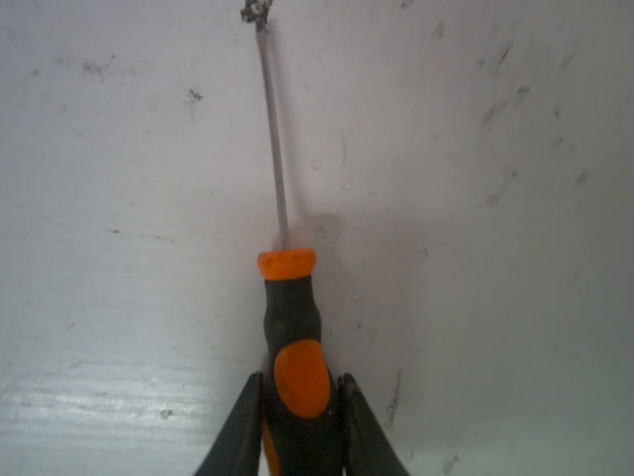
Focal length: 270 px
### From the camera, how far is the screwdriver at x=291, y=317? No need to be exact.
Its depth is about 0.08 meters.

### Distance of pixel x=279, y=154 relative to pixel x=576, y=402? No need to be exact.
Around 0.15 meters.

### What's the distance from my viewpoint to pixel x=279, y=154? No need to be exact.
The depth is 0.09 meters.

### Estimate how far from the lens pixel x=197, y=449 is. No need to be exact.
Estimated at 0.09 meters.

